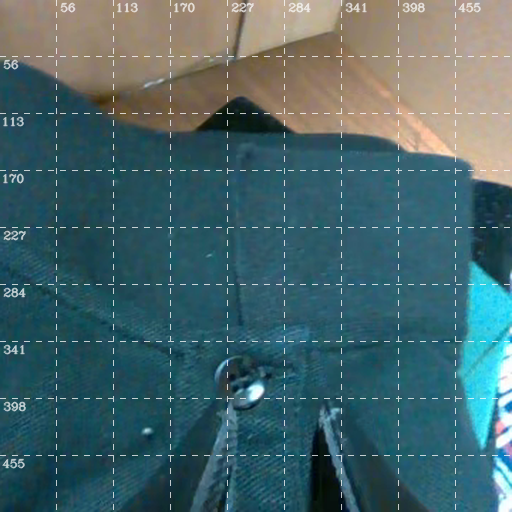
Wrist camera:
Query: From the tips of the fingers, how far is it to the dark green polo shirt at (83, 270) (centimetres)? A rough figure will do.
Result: About 10 centimetres straight-line.
